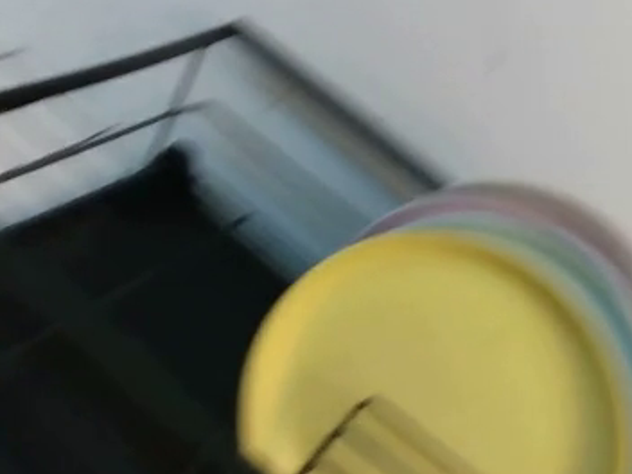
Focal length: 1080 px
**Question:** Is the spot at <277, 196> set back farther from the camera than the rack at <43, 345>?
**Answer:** Yep.

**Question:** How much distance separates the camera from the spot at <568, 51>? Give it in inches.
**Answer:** 24.3 in.

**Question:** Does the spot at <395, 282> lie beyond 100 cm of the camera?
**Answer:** Nope.

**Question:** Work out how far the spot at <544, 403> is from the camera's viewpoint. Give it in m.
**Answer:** 0.480 m.

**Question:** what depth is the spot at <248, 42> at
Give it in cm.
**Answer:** 70.0 cm.

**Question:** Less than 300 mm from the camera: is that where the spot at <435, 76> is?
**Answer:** Nope.

